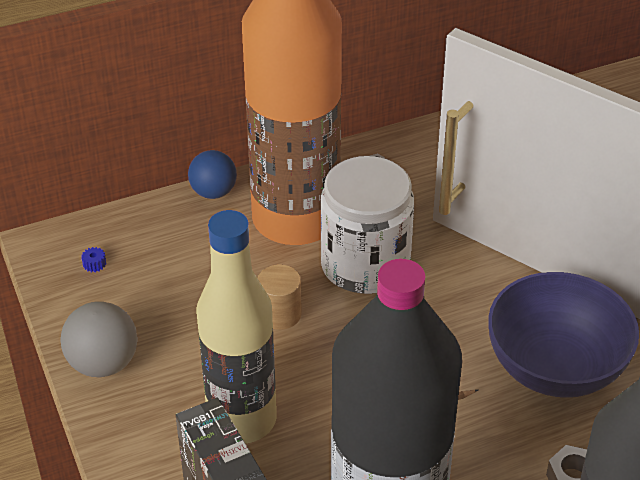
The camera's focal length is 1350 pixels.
Operator: The cylinder seen at x=283, y=294 is how far from the camera?
Robot: approximately 120 cm
Operator: I need to know which is nearer the camera, the jar seen at x=364, y=221 or the point at x=238, y=288.
Robot: the point at x=238, y=288
Operator: depth check: the bottle seen at x=237, y=331 beyond the point at x=329, y=199?
Robot: no
Operator: Looking at this photo, what's the depth of the ball seen at x=99, y=339?
Robot: approximately 115 cm
Operator: The point at x=403, y=269 or the point at x=88, y=304: which one is nearer the camera?
Robot: the point at x=403, y=269
Operator: Please tell me the depth of the point at x=539, y=229 as seen from the camera.
Robot: approximately 125 cm
Operator: Estimate how far from the lens the point at x=547, y=144 is.
Robot: approximately 118 cm
Operator: In this picture, how far from the camera is the point at x=320, y=47?
Robot: approximately 116 cm
